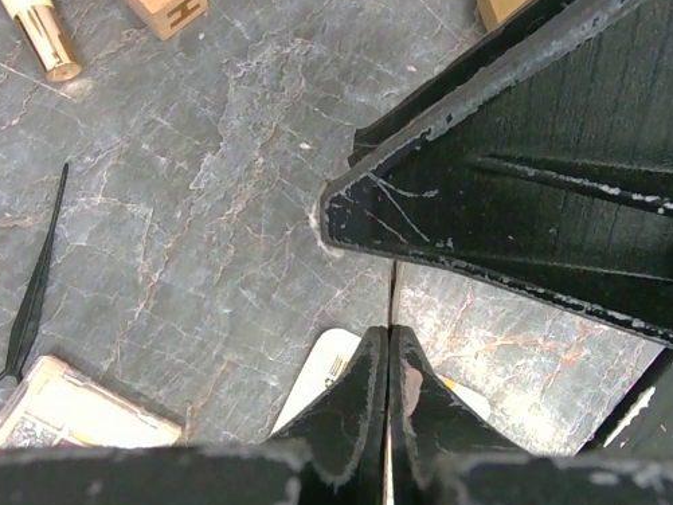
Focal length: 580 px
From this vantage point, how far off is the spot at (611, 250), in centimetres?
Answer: About 10.5 cm.
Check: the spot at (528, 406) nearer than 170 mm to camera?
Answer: No.
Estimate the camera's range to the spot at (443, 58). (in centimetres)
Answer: About 31.7 cm.
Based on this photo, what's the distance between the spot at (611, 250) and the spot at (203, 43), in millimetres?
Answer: About 252 mm.
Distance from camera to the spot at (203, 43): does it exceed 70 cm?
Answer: No.
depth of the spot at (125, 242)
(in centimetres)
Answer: About 29.0 cm.
